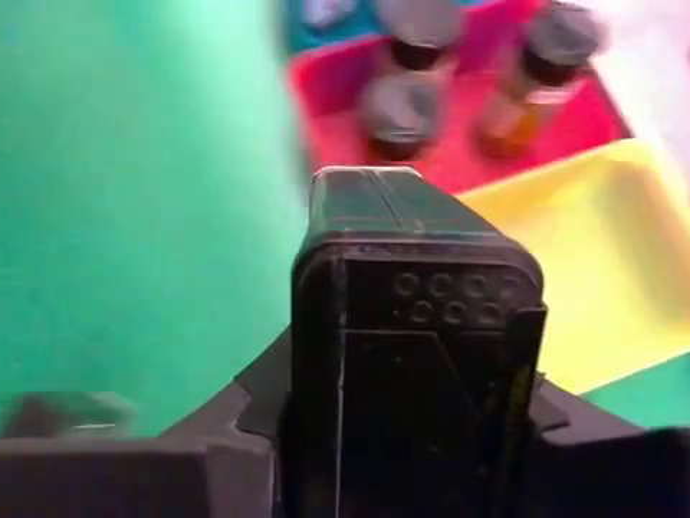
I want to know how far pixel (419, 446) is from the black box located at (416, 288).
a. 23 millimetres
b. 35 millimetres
a
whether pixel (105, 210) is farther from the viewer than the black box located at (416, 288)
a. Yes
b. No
a
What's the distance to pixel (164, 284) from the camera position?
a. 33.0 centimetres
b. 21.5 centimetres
a
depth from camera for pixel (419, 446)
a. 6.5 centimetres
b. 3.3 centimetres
a
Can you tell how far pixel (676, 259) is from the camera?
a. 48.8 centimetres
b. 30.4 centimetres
b
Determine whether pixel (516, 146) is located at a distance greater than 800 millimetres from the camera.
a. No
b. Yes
a
